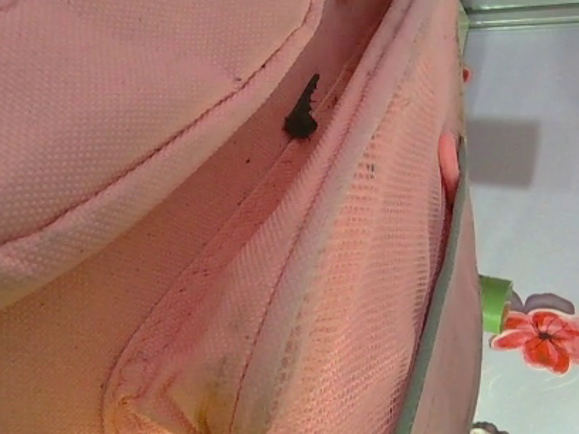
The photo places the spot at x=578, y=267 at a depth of 64 centimeters.
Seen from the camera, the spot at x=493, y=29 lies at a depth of 71 centimeters.
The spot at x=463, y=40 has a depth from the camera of 71 centimeters.
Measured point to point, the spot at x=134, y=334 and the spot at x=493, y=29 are 70 centimeters apart.
